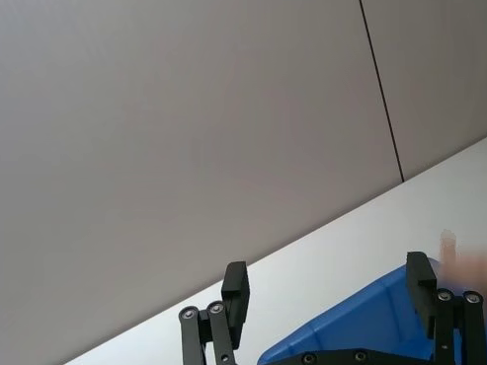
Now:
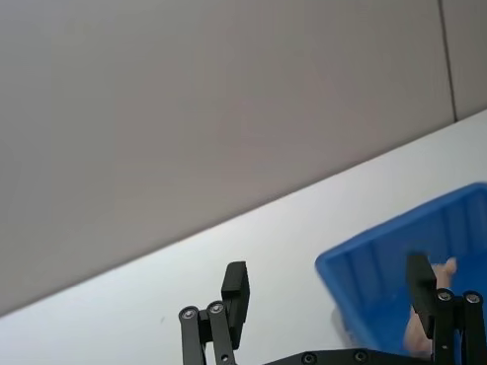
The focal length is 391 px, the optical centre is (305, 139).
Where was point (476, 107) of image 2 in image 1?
[420, 166]
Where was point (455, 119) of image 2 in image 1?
[402, 179]
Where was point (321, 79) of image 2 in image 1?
[265, 152]
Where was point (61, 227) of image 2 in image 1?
out of view
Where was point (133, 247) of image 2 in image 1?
[64, 351]
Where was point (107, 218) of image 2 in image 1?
[32, 323]
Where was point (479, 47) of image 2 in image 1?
[417, 110]
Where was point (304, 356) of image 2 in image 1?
on the gripper
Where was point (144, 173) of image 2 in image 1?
[76, 267]
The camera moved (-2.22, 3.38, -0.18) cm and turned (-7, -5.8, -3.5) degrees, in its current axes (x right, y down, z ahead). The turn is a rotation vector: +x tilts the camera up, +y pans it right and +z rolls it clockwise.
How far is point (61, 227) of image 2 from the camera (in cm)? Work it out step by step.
Same point in image 1: out of view, so can't triangulate
Estimated depth: about 46.0 cm
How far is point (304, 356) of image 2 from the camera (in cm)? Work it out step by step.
Same point in image 1: it moves with the camera, so can't triangulate
Estimated depth: about 12.9 cm
